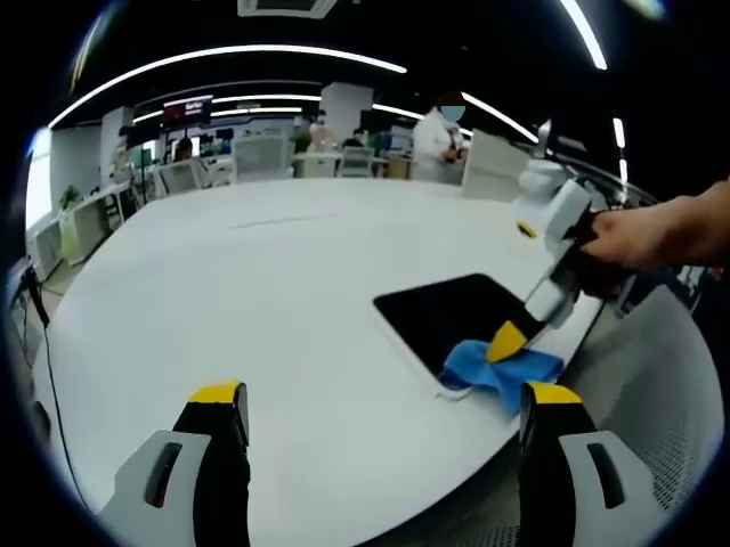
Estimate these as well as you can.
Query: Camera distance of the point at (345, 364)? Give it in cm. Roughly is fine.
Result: It's about 23 centimetres away.
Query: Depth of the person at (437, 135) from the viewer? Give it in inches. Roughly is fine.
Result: Roughly 57 inches.
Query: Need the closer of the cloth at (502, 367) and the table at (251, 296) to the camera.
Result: The cloth.
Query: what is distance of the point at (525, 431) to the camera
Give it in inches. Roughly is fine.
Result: Approximately 3 inches.
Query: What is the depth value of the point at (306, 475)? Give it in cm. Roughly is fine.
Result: It's 12 centimetres away.
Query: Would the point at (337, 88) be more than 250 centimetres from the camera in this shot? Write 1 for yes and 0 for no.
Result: 1
